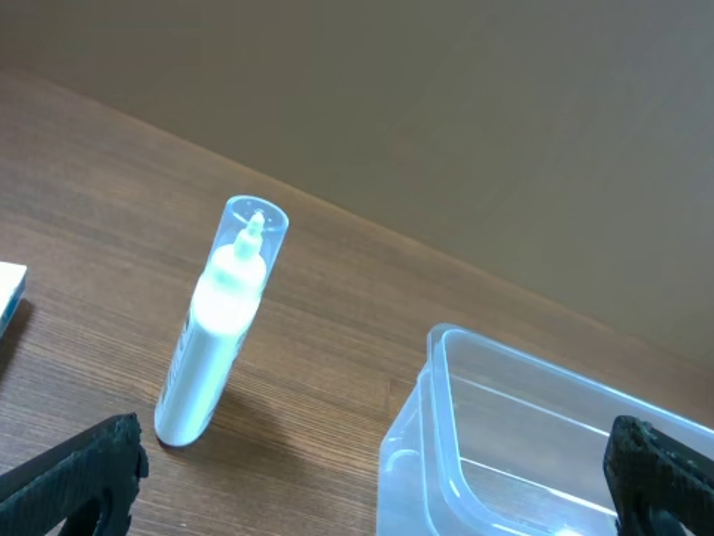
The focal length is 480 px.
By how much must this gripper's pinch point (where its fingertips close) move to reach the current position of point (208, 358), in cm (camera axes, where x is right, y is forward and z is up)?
(-7.1, 13.1, -0.8)

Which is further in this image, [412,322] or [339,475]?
[412,322]

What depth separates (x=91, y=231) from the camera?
382mm

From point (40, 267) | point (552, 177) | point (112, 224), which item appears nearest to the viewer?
point (40, 267)

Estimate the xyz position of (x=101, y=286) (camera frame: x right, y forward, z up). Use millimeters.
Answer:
(-175, 337, -13)

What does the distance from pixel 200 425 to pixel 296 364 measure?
0.340ft

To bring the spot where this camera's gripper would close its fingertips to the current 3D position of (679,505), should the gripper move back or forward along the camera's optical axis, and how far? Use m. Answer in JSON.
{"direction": "back", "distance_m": 0.024}

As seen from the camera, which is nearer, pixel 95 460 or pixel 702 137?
pixel 95 460

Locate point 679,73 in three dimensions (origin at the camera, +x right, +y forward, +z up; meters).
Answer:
(0.344, 0.497, 0.208)

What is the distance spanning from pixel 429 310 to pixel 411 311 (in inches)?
1.04

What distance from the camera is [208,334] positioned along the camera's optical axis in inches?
8.60

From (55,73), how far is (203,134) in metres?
0.17

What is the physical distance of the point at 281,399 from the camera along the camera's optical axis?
1.053 ft

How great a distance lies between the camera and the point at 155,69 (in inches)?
21.52

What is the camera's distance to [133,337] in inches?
12.34

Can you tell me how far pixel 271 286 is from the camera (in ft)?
1.37

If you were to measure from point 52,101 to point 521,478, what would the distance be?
22.90 inches

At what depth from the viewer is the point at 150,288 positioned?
357 mm

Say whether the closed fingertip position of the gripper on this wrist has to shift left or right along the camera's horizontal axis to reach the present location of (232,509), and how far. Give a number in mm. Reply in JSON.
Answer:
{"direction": "left", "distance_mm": 66}

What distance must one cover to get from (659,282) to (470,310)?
29.4 centimetres

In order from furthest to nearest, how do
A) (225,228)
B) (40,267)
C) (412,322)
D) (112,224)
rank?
(412,322)
(112,224)
(40,267)
(225,228)

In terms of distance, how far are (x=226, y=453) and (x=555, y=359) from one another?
1.264 ft

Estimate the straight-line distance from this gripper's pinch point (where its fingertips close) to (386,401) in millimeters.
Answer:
273

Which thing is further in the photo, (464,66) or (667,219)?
(667,219)

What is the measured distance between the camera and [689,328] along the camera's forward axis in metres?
0.66

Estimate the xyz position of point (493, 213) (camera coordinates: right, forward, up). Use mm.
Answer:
(170, 597, 68)

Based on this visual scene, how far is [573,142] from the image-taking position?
21.43 inches
